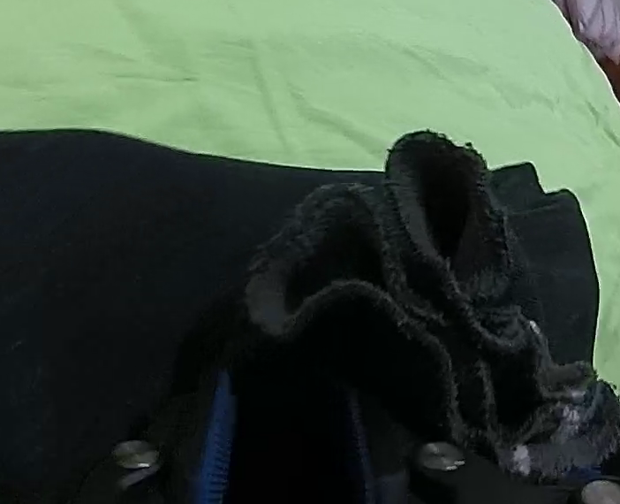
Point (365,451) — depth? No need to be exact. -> I'd estimate 8 cm.
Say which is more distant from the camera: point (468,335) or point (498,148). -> Point (498,148) sits farther back.
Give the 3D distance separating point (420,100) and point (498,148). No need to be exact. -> Estimated: 7 cm.
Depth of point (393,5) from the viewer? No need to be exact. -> 28 cm, roughly.
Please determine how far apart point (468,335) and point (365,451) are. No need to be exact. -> My estimate is 3 cm.
